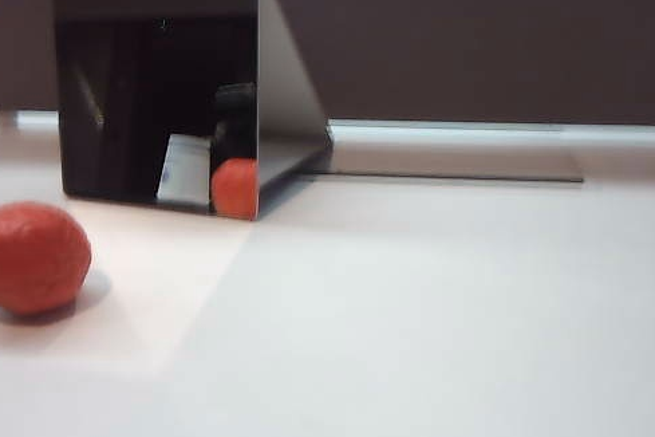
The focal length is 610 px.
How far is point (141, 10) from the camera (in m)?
0.519
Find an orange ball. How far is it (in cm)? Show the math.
Location: (26, 250)
Endpoints: (4, 307), (45, 204)
Size in pixels = √((45 − 4)² + (307 − 204)²) = 111 px
Physical size ≈ 6.9 cm
Depth = focal length × physical size / size in pixels = 610 × 6.9 / 111 = 37.9 cm
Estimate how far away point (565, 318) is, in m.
0.408
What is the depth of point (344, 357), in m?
0.369
